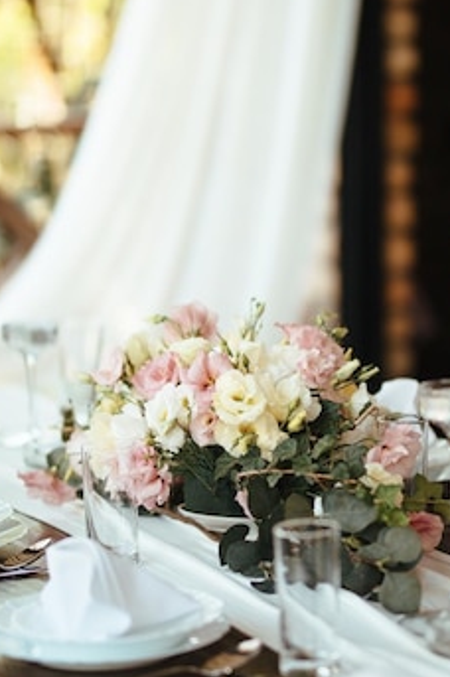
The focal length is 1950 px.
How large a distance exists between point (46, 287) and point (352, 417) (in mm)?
2798

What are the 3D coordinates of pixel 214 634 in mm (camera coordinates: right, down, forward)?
(-10, 273, 1800)

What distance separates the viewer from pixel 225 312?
4.93 m

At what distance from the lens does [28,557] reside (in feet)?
6.99

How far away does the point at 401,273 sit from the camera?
5.23 metres

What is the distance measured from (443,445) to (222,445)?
591mm

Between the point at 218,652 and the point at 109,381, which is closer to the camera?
the point at 218,652

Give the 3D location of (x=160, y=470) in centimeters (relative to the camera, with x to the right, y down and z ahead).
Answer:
(-7, 14, 206)

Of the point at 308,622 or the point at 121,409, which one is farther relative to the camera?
the point at 121,409

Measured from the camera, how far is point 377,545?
6.21 ft

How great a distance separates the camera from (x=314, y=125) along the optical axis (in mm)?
4937

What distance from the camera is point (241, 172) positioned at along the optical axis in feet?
16.1

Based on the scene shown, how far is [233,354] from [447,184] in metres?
3.37

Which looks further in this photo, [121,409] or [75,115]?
[75,115]

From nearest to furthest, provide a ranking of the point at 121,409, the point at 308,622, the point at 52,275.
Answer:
the point at 308,622 → the point at 121,409 → the point at 52,275

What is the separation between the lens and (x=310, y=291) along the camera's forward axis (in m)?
5.47

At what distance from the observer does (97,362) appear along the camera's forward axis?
8.95 feet

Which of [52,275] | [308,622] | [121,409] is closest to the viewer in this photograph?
[308,622]

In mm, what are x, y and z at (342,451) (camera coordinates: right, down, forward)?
(121, 116, 2011)

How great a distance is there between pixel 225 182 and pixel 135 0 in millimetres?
508

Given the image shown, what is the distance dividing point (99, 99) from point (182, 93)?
0.21 meters

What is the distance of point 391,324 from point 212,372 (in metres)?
3.23

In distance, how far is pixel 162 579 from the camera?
1993 millimetres
